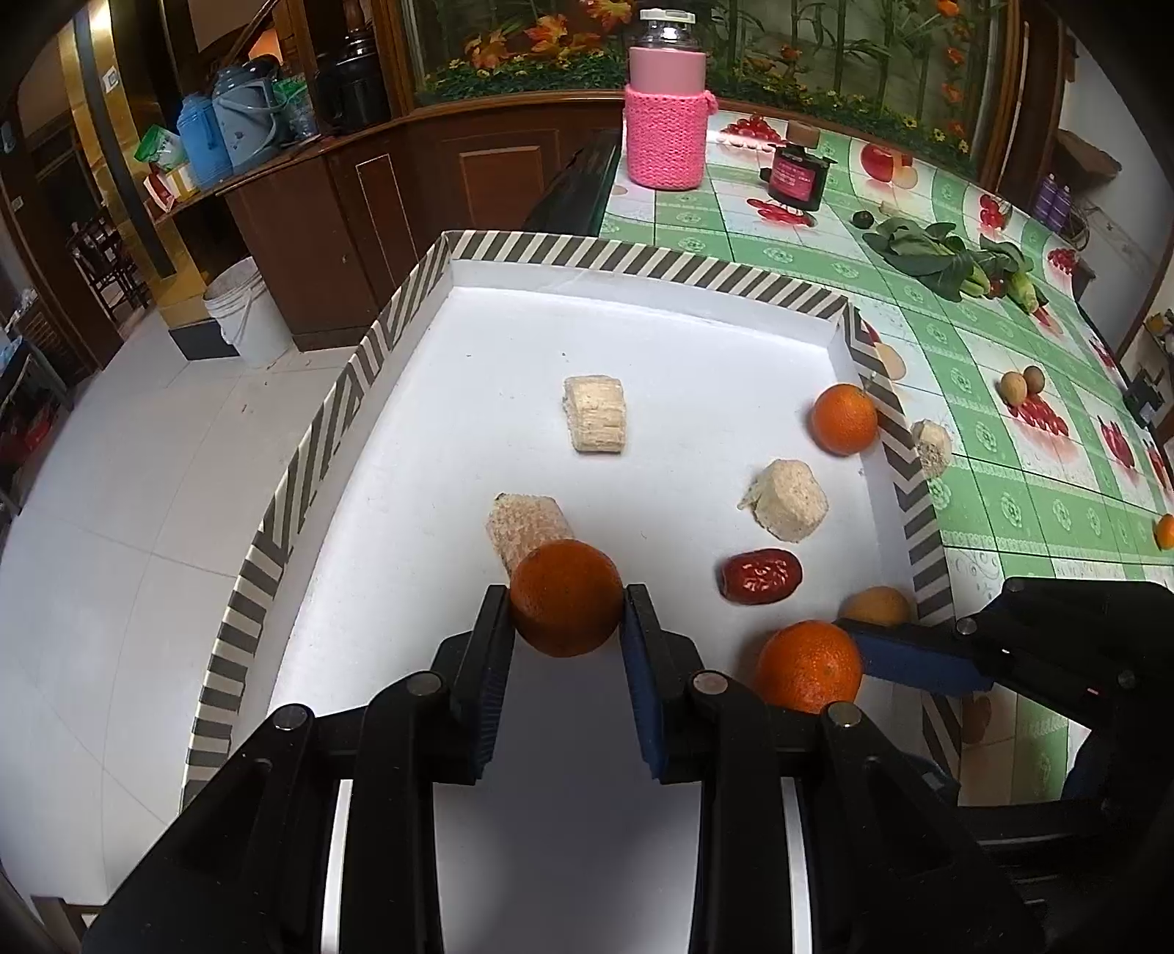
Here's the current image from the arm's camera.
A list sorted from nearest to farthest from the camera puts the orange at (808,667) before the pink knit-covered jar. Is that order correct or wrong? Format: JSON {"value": "correct"}
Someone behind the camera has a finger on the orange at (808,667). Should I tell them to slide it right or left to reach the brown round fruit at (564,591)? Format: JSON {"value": "left"}
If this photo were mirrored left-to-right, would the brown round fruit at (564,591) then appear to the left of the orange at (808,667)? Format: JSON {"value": "no"}
